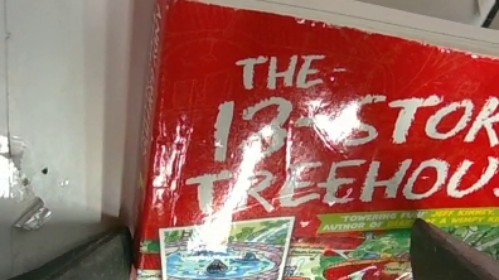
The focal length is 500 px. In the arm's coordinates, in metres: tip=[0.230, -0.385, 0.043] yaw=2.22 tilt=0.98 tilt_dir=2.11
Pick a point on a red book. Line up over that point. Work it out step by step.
Red book: pixel (321, 115)
Spot straight below the gripper: (266, 235)
Offset right in the picture ≈ 0.013 m
Offset up in the picture ≈ 0.048 m
Picture right, in the arm's axes = (cos(yaw), sin(yaw)) = (cos(2.22), sin(2.22)) = (-0.605, 0.797)
Picture up, in the arm's axes = (-sin(yaw), cos(yaw)) = (-0.797, -0.605)
Move = offset right * picture right + offset up * picture up = 0.013 * (-0.605, 0.797) + 0.048 * (-0.797, -0.605) = (-0.046, -0.019) m
Target = tip + move = (0.230, -0.385) + (-0.046, -0.019) = (0.184, -0.404) m
Length of the move = sqrt((-0.046)^2 + (-0.019)^2) = 0.050 m
Lined up to begin with (within 0.02 m)? 0.050 >= 0.02, so no
